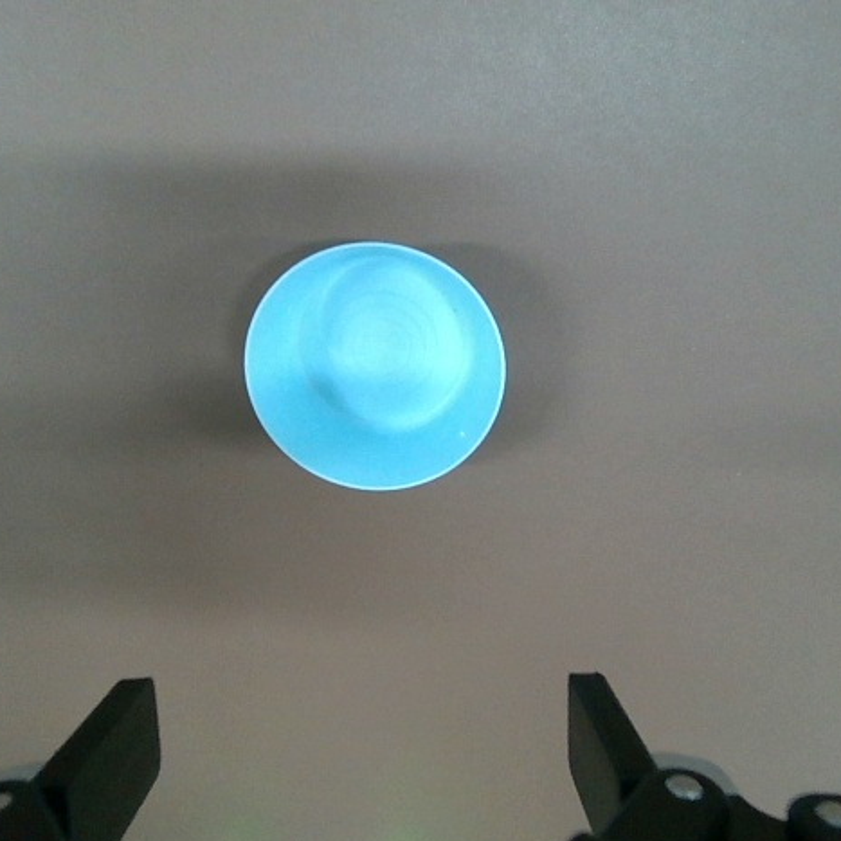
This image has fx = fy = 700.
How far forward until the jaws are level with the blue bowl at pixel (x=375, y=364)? 21.1 cm more.
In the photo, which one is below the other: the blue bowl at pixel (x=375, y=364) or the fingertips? The fingertips appear below the blue bowl at pixel (x=375, y=364) in the photo.
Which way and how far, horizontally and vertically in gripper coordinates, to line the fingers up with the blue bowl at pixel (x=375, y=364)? Move the gripper 0.5 cm to the left and 7.3 cm up.
